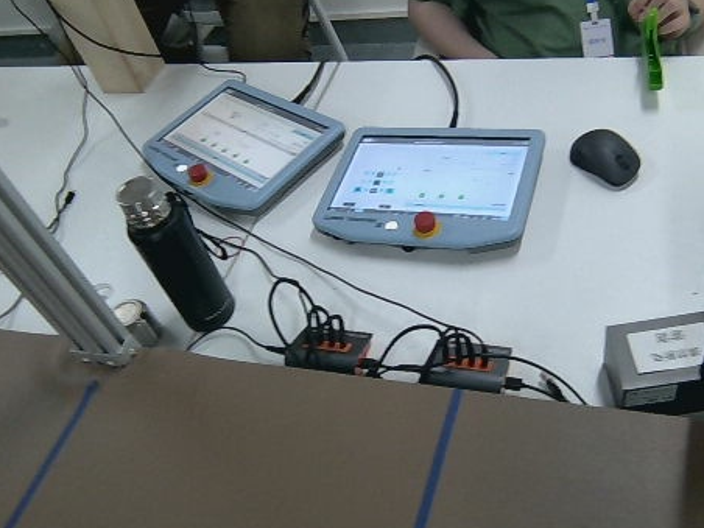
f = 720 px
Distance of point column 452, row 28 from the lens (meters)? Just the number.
1.345
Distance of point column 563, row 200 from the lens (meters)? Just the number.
0.885
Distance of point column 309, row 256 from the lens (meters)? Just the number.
0.893
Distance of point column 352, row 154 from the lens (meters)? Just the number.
0.984
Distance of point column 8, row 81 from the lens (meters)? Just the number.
1.314
